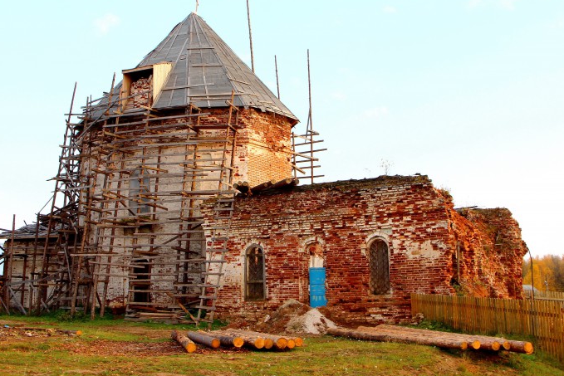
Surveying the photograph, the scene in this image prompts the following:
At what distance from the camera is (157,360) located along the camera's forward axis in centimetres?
1170

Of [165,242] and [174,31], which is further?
[174,31]

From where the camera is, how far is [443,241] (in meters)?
17.3

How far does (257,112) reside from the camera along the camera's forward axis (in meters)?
24.0

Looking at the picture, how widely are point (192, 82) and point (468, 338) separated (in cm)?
1545

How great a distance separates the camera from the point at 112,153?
897 inches

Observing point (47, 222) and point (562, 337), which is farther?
point (47, 222)

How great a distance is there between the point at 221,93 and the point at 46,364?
14.6 meters

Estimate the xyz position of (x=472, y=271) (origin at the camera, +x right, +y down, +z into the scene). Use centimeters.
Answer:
(575, 253, 1935)

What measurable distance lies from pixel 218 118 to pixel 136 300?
7.17 metres

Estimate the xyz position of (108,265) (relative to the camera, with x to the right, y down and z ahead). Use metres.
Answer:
(-5.81, 2.58, 21.30)

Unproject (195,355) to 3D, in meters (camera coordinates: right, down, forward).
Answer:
(-1.67, 3.24, 12.37)

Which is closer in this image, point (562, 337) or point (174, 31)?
point (562, 337)

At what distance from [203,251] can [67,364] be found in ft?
35.4

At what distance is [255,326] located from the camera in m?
17.7

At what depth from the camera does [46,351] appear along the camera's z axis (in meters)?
12.6

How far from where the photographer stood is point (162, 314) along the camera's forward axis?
813 inches

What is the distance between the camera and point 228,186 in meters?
22.1

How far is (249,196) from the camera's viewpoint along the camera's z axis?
20211 millimetres

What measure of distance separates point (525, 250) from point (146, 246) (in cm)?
1417

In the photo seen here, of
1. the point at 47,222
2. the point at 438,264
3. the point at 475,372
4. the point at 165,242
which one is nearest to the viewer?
the point at 475,372

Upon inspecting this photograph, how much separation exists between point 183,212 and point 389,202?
7.67 m

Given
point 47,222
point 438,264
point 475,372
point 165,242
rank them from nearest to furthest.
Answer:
point 475,372 → point 438,264 → point 165,242 → point 47,222
